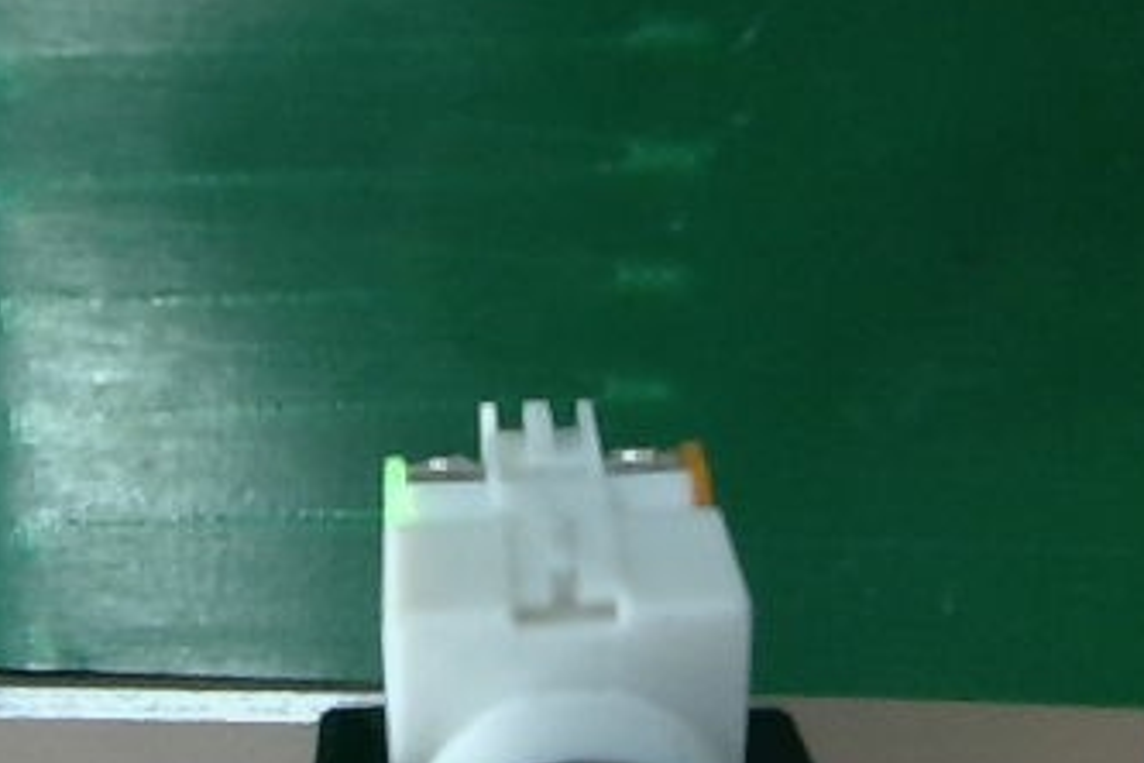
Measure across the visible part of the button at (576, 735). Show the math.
Actual size ~ 3.0 cm
Opposite edges: (386, 754), (748, 719)
Apparent size = sqrt((748 - 386)**2 + (754 - 719)**2) = 364 px
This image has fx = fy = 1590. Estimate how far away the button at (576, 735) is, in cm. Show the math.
Distance from the camera = focal length * actual size / apparent size = 1590 * 3.0 / 364 = 13.1 cm
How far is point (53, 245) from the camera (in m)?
0.186
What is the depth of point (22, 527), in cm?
20.0
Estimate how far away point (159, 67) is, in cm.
17.8
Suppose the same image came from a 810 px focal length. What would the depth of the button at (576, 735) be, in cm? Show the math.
Distance from the camera = focal length * actual size / apparent size = 810 * 3.0 / 364 = 6.7 cm
